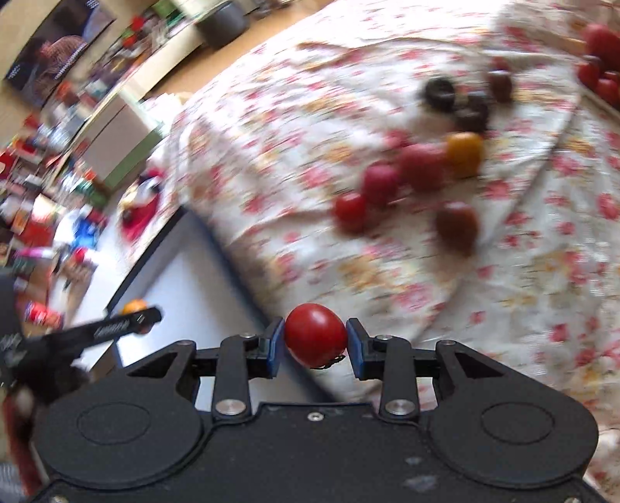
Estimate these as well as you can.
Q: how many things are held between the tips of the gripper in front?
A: there's just one.
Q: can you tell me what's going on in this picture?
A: a black robot gripper is holding a round red fruit that looks like a tomato above a floral cloth with more small fruit-like items on it, while another arm holds something orange over a white tray and a cluttered room shows behind.
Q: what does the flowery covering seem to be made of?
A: fabric, probably a cloth sheet
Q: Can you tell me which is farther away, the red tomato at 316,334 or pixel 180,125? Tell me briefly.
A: Pixel 180,125, by depth.
